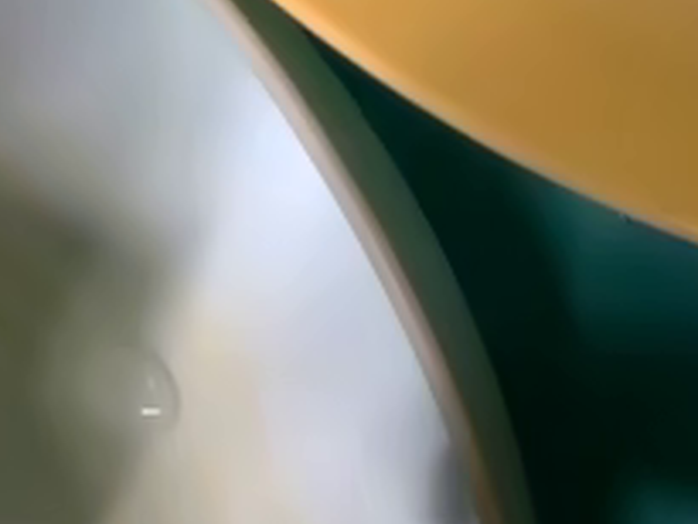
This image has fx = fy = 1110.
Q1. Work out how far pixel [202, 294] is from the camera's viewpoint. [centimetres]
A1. 11.9cm.

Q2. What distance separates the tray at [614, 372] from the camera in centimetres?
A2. 9.9cm.

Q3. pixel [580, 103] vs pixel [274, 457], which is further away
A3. Pixel [274, 457].

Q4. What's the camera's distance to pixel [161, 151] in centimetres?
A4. 11.6cm.

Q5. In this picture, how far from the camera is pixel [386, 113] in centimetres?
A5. 10.3cm.

